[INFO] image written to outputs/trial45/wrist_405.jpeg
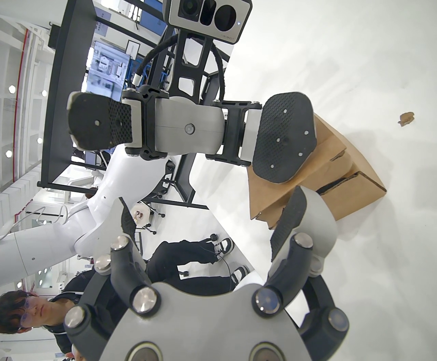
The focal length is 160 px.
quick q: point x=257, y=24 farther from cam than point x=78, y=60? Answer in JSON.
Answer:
{"estimate": false}
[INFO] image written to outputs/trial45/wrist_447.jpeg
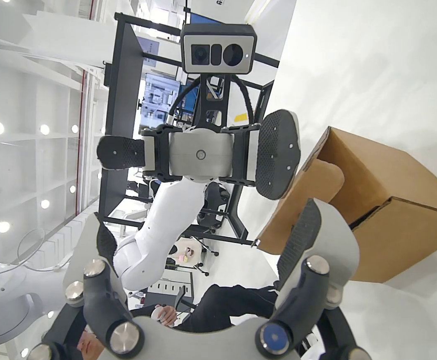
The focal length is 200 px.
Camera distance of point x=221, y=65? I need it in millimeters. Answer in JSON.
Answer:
{"estimate_mm": 188}
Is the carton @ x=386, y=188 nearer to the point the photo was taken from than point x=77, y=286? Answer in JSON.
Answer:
{"estimate": false}
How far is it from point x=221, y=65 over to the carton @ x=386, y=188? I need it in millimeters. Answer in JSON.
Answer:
{"estimate_mm": 161}
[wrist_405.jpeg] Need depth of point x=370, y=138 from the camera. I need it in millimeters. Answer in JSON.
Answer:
{"estimate_mm": 161}
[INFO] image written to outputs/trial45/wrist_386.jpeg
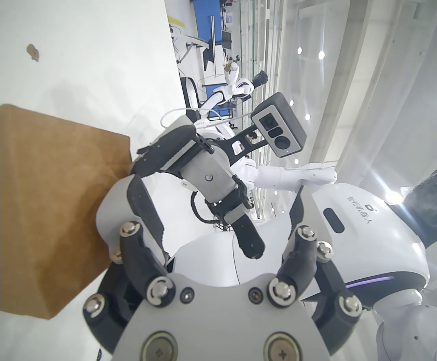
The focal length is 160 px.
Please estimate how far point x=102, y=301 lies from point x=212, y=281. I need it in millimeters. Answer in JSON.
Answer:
{"estimate_mm": 401}
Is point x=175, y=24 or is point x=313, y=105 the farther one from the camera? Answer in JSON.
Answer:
{"estimate": "point x=313, y=105"}
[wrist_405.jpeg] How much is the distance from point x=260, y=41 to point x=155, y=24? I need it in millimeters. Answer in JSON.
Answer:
{"estimate_mm": 3553}
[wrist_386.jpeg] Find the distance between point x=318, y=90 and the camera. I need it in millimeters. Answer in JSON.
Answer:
{"estimate_mm": 4996}
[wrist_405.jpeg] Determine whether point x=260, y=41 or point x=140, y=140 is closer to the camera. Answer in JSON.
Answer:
{"estimate": "point x=140, y=140"}
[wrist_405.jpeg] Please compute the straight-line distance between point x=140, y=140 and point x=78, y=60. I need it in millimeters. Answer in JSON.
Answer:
{"estimate_mm": 849}
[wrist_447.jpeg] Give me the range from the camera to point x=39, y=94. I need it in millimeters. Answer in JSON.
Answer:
{"estimate_mm": 3281}
